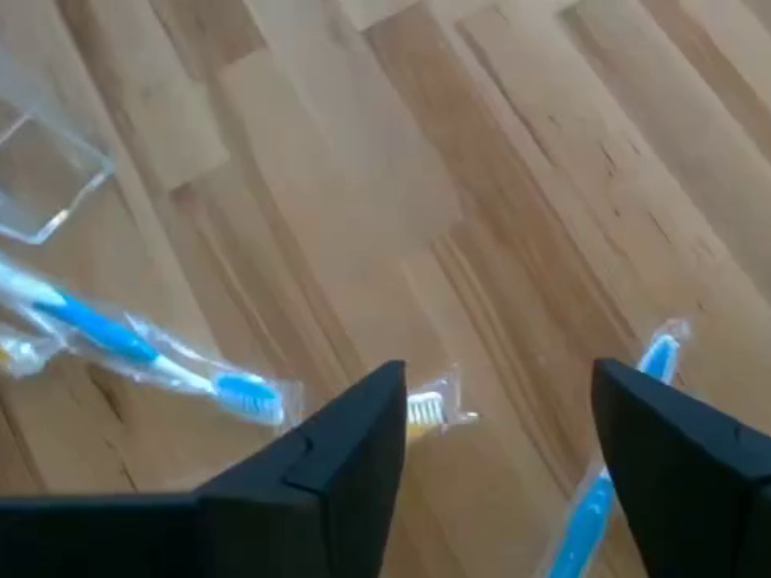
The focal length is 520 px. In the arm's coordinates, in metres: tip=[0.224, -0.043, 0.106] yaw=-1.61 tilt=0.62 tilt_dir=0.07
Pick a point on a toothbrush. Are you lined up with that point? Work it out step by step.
Toothbrush: at (240, 390)
Going straight down, the gripper lands at: (505, 399)
Error right in the picture ~ -0.109 m
Error up in the picture ~ 0.002 m
Picture right, in the arm's axes = (cos(yaw), sin(yaw)) = (cos(-1.61), sin(-1.61)) = (-0.039, -0.999)
Picture up, in the arm's axes = (-sin(yaw), cos(yaw)) = (0.999, -0.039)
Move = error right * picture right + error up * picture up = -0.109 * (-0.039, -0.999) + 0.002 * (0.999, -0.039) = (0.006, 0.109) m
New position = tip + move = (0.224, -0.043) + (0.006, 0.109) = (0.230, 0.066) m
Distance to move = sqrt(0.006**2 + 0.109**2) = 0.109 m
Lined up (within 0.02 m)? 0.109 >= 0.02, so no
